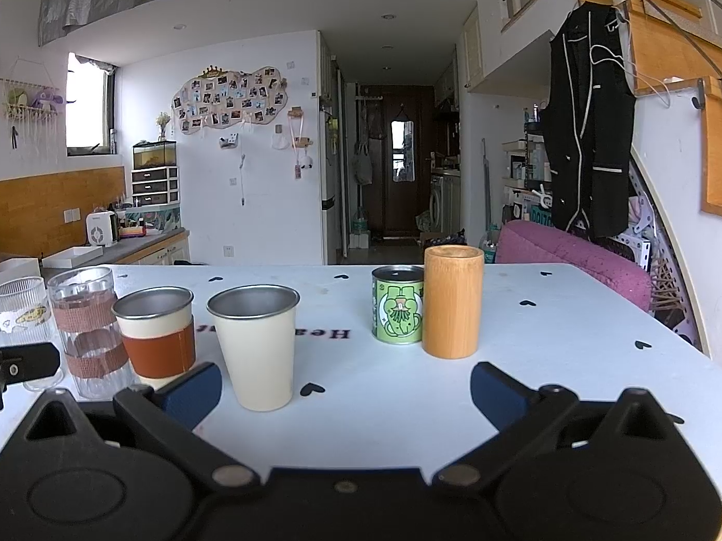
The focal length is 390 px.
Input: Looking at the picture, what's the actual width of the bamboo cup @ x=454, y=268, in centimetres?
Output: 6.5 cm
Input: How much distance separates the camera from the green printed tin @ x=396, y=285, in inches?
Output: 17.5 in
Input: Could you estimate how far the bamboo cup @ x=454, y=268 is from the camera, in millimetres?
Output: 396 mm
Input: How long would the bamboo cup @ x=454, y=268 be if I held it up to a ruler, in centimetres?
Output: 13.0 cm
